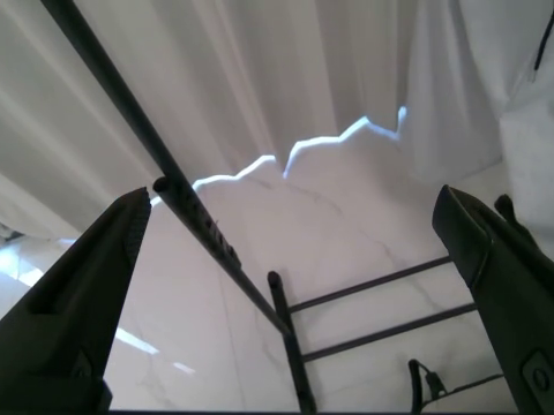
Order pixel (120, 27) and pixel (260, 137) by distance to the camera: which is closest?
Pixel (120, 27).
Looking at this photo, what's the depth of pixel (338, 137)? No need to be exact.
1.4 m.
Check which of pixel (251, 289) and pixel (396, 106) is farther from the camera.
Pixel (396, 106).
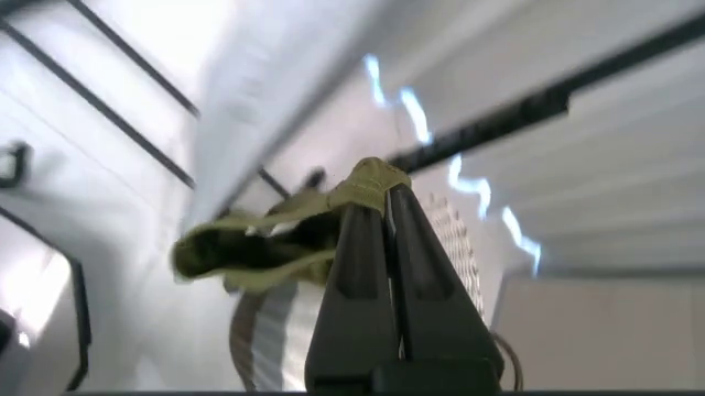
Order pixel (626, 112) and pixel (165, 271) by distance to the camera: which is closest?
Pixel (165, 271).
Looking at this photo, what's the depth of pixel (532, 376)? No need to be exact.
1.1 m.
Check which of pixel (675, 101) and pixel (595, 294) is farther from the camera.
Pixel (595, 294).
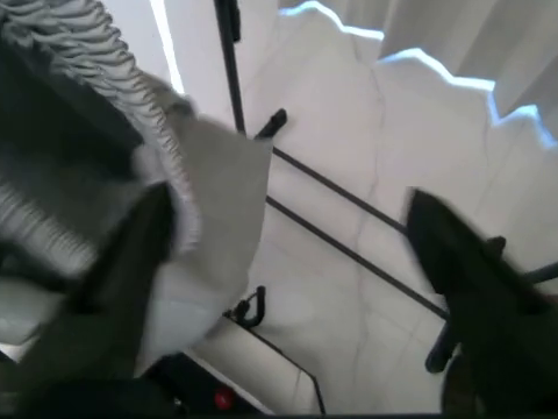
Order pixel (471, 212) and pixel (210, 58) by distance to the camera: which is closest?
Pixel (471, 212).
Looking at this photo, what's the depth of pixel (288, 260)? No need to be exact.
1.0 m.
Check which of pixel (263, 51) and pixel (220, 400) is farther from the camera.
Pixel (263, 51).
